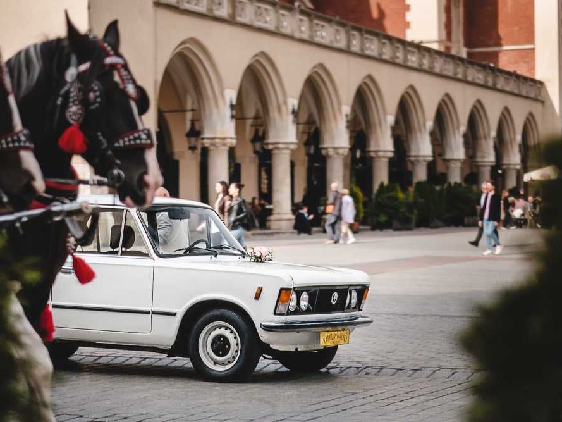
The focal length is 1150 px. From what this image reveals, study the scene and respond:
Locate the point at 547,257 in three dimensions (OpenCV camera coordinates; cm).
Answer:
(54, 10, 234)

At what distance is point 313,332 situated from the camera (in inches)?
351

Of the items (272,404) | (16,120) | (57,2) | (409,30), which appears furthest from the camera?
(409,30)

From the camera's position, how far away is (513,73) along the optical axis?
58058 millimetres

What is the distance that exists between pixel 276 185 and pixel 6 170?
111ft

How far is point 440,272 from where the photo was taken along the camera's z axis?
20.5 meters

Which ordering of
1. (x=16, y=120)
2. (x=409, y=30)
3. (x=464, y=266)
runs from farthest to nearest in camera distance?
(x=409, y=30), (x=464, y=266), (x=16, y=120)

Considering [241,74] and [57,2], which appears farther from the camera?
[241,74]

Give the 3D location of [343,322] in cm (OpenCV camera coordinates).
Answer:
(50, 89, 918)

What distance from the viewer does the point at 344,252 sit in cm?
2623

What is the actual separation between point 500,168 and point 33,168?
5814cm

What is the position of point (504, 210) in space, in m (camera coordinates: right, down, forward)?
(8.99, -0.03, 46.10)

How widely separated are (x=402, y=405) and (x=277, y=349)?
141cm

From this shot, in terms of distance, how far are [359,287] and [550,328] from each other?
7.23 m

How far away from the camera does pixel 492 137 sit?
5498 cm

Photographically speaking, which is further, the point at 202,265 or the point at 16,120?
the point at 202,265

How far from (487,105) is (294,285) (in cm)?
4661

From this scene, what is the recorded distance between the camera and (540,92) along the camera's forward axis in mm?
62357

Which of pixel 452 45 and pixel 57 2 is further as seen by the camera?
pixel 452 45

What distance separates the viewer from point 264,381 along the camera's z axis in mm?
9132

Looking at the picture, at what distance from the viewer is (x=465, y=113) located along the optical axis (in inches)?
2015

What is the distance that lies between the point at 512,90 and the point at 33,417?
186 ft

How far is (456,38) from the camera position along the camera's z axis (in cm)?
6185
